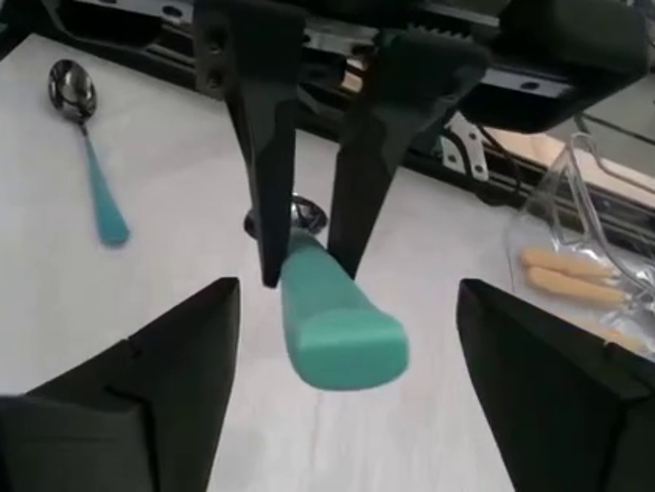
1. To centre the blue handle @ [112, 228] in a zoomed-in view, which direction should the view window pan, right or left?
(A) left (B) right
A
2. To tap the blue handle on the edge nearest to the gripper, which edge should the gripper aim for, right or left as seen by the camera?
(A) left (B) right
B
